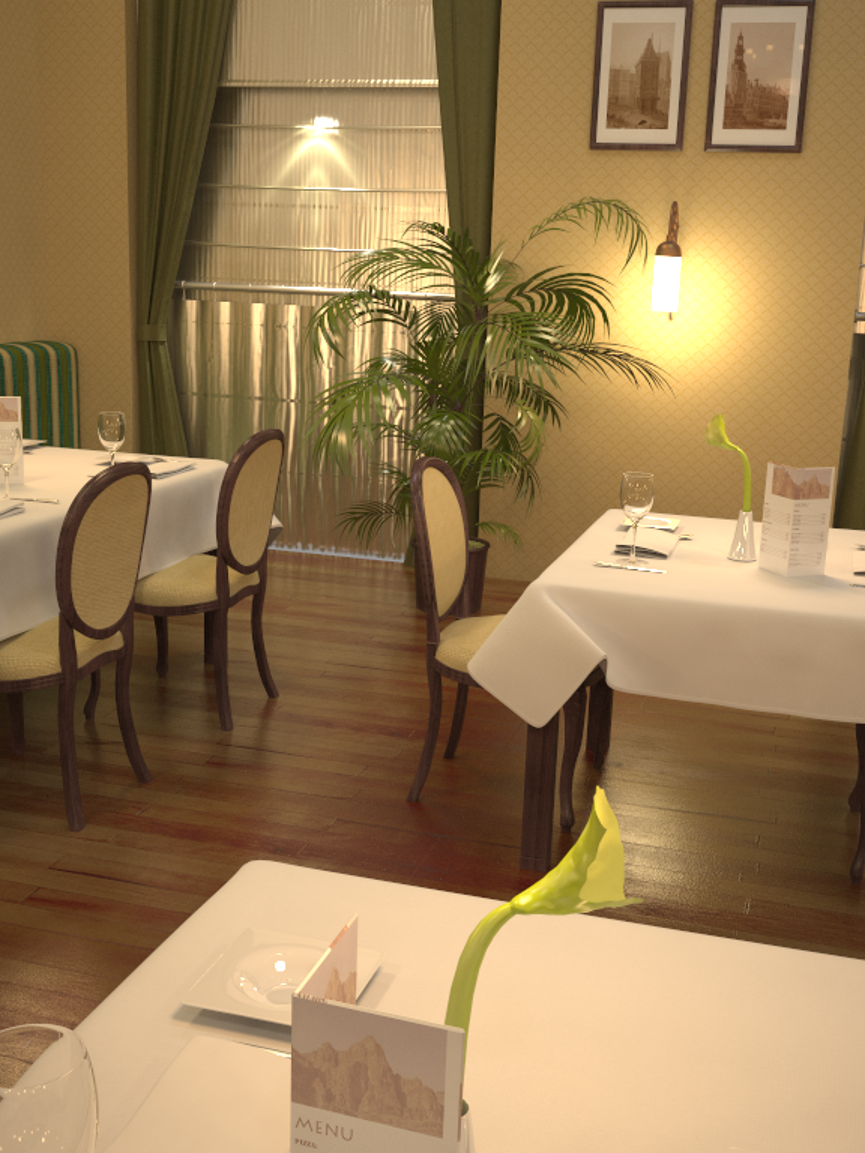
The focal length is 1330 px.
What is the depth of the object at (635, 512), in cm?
340.9
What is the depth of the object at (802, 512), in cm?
334.2
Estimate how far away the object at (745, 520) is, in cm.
351.0
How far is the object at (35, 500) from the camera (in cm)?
394.4
